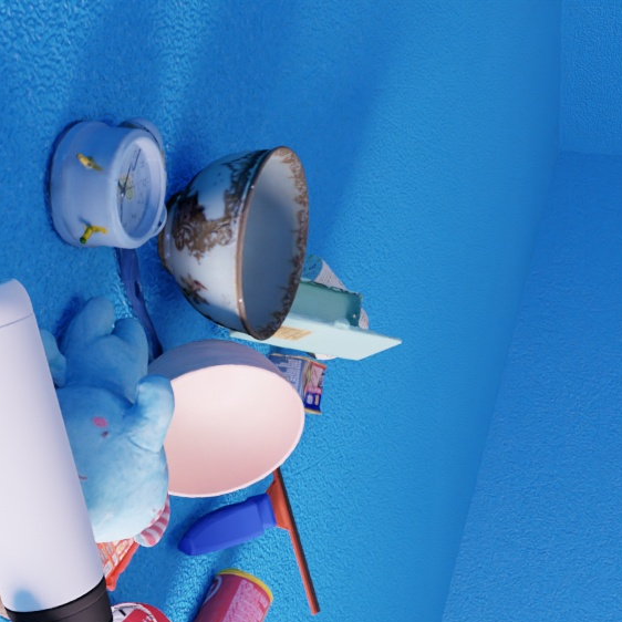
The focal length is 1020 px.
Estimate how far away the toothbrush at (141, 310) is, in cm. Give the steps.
Opposite edges: (123, 248), (153, 359)
True size across the line of sight ≈ 9.3 cm
Size in the image = √((153 - 123)² + (359 - 248)²) = 115 px
Depth = focal length × true size / size in the image = 1020 × 9.3 / 115 = 82.5 cm
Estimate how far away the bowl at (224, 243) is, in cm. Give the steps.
Opposite edges: (259, 149), (259, 340)
True size across the line of sight ≈ 16.1 cm
Size in the image = 340 - 149 = 191 px
Depth = focal length × true size / size in the image = 1020 × 16.1 / 191 = 86.0 cm
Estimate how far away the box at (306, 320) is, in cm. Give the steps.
Opposite edges: (231, 332), (399, 342)
True size across the line of sight ≈ 16.9 cm
Size in the image = √((399 - 231)² + (342 - 332)²) = 168 px
Depth = focal length × true size / size in the image = 1020 × 16.9 / 168 = 102.6 cm
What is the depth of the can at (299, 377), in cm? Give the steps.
Opposite edges: (274, 351), (319, 414)
True size across the line of sight ≈ 8.8 cm
Size in the image = √((319 - 274)² + (414 - 351)²) = 77 px
Depth = focal length × true size / size in the image = 1020 × 8.8 / 77 = 116.6 cm
